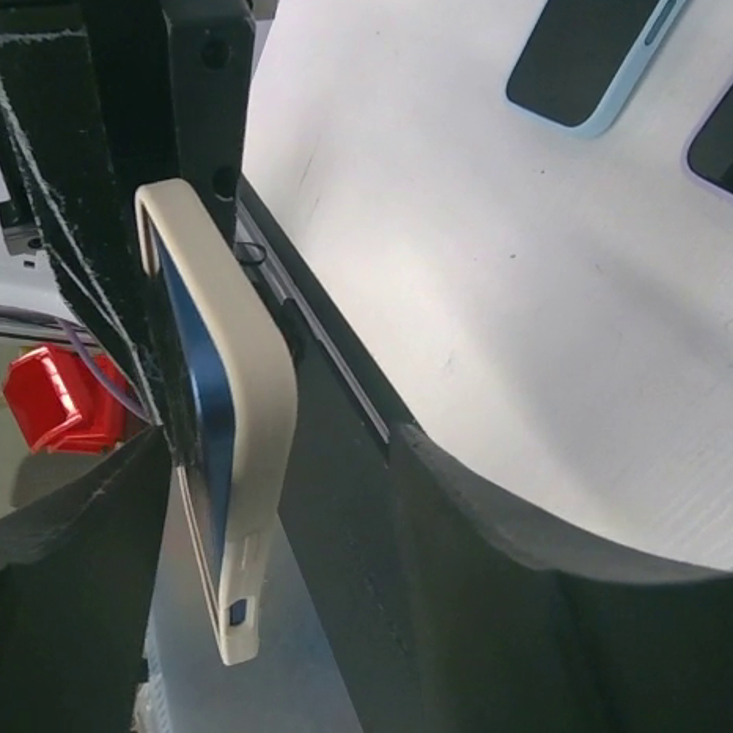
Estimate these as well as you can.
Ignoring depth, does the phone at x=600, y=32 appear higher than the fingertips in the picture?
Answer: yes
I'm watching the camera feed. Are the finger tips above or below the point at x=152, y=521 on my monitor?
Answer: above
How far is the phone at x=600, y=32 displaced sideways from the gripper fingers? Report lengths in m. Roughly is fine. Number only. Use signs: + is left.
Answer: -0.15
